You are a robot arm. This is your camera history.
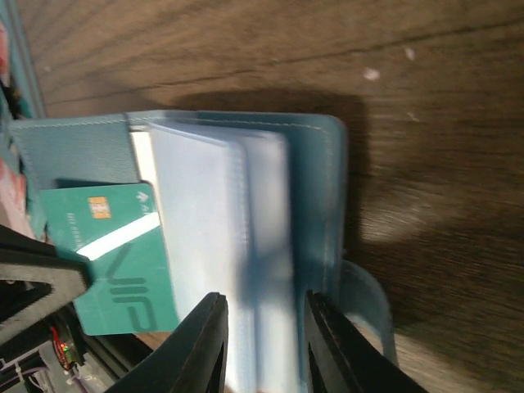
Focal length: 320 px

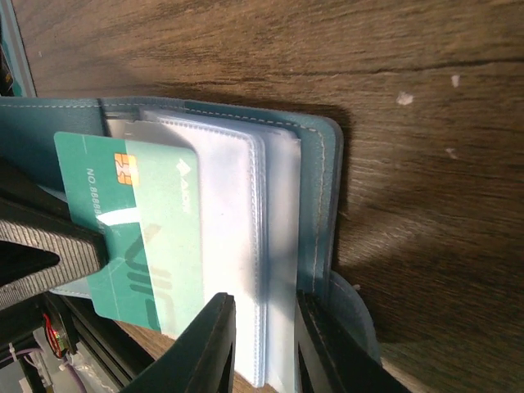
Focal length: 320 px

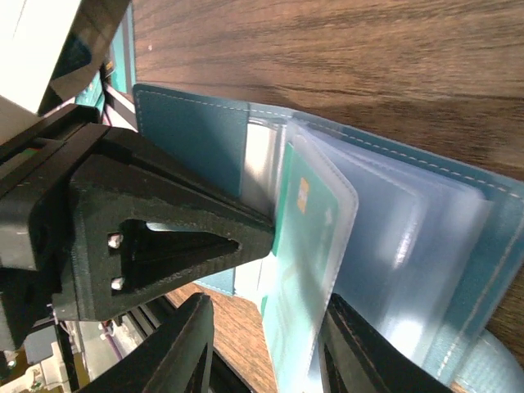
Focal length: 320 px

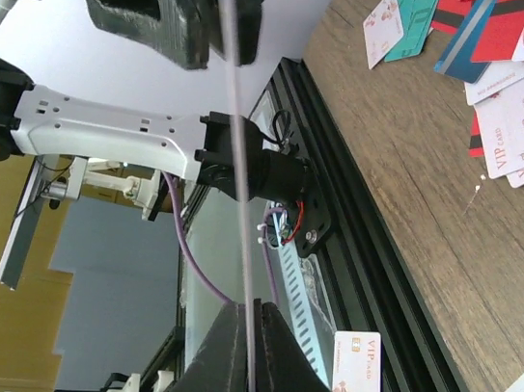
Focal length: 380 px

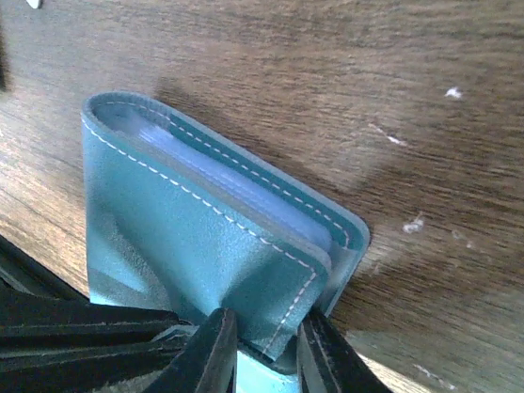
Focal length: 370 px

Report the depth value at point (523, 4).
Approx. 0.050 m.
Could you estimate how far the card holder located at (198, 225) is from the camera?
Approx. 0.085 m.
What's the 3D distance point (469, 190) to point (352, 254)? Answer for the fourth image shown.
Approx. 0.130 m.
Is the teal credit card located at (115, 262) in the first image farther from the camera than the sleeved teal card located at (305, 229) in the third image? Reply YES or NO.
YES.
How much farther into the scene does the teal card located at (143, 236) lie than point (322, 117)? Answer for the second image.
Approx. 0.041 m.
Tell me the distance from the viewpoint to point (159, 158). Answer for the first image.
Approx. 0.129 m.
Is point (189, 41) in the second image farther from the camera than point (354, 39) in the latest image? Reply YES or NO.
YES.
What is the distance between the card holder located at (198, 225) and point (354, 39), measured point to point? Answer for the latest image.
Approx. 0.051 m.
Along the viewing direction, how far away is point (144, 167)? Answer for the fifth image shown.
Approx. 0.086 m.
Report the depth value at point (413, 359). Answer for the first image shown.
Approx. 0.091 m.
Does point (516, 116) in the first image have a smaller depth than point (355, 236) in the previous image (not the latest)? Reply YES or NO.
YES.
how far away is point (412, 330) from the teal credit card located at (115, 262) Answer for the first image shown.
Approx. 0.132 m.
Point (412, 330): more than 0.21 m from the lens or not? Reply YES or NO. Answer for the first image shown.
NO.
